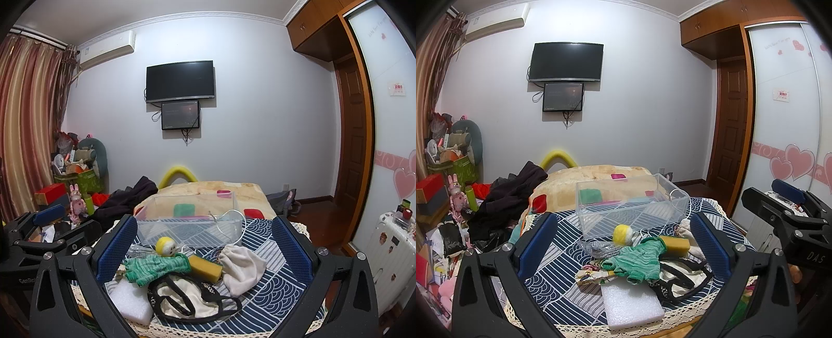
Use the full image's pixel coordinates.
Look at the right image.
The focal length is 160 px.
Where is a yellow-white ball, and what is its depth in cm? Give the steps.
Position in the image: (623, 234)
Opposite edges: (612, 233), (632, 236)
Apparent span = √((632 − 612)² + (236 − 233)²) = 20 px
Real span ≈ 3.8 cm
Distance from the camera = focal length × real span / apparent span = 160 × 3.8 / 20 = 30.4 cm
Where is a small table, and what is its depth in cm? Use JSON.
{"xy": [561, 250], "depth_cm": 28.8}
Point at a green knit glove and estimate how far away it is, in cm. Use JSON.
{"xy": [639, 262], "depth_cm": 20.3}
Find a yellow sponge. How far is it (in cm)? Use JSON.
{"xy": [676, 243], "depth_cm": 27.5}
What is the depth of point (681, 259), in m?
0.247
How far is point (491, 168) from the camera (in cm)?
129.4
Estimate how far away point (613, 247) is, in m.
0.266
